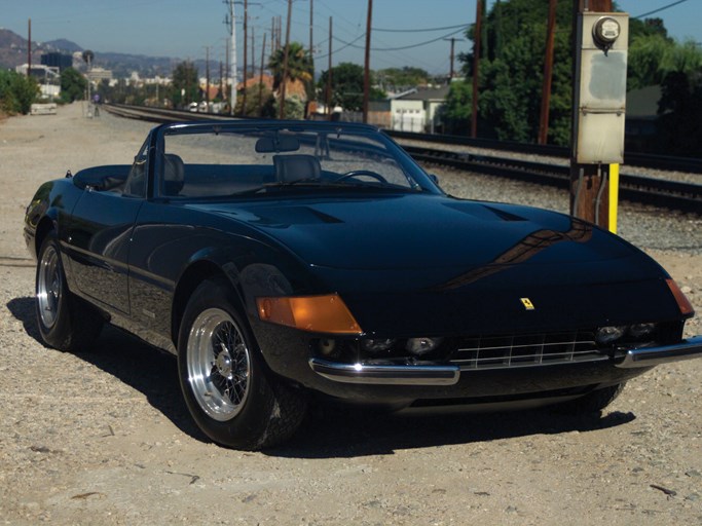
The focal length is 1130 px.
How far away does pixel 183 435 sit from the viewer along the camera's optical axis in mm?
4758

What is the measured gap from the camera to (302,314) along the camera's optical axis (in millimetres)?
4027

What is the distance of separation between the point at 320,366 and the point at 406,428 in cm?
102

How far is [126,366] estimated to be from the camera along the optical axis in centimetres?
615

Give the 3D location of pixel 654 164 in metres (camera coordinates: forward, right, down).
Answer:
(26.28, 7.02, -2.27)

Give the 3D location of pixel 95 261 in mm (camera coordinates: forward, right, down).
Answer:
(5738, -1295, -8)

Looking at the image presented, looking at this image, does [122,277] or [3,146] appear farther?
[3,146]

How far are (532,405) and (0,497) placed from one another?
2.01 meters

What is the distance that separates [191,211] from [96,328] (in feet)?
5.39

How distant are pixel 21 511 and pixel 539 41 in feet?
223

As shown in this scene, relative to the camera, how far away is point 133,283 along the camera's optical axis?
5289 mm

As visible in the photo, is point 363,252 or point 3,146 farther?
point 3,146

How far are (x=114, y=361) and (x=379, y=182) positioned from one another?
182 centimetres

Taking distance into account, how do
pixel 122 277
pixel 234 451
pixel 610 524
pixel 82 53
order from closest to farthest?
pixel 610 524, pixel 234 451, pixel 122 277, pixel 82 53

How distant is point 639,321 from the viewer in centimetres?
430

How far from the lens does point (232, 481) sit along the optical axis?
4137 millimetres

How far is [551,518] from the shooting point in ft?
12.3

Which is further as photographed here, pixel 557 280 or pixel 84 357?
pixel 84 357

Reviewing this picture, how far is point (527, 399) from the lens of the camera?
4371 millimetres

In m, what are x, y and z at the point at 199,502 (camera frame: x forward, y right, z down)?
(3.90, -0.52, 0.83)

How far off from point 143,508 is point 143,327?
5.17 feet

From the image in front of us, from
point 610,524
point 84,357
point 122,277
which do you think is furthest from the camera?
point 84,357

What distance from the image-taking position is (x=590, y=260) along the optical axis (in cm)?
454
